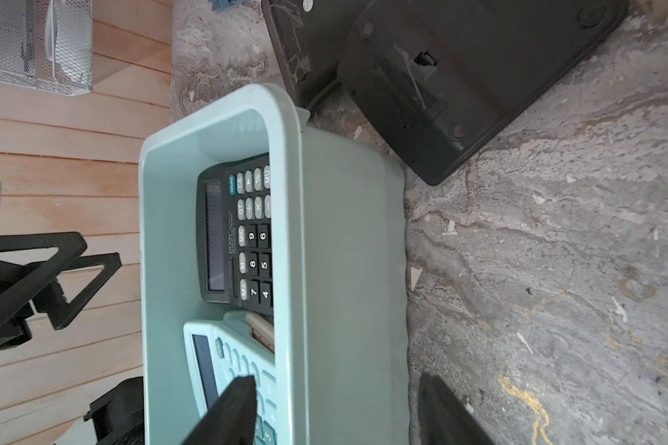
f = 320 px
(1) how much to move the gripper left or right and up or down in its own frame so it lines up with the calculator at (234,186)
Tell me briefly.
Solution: Move 3.7 inches to the left and 0.8 inches down.
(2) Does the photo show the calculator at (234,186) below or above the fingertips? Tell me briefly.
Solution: In the photo, the calculator at (234,186) is above the fingertips.
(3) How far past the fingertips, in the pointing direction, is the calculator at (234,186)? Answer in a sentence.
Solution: Along the gripper's pointing direction, the calculator at (234,186) lies ahead of the fingertips by 7.7 inches.
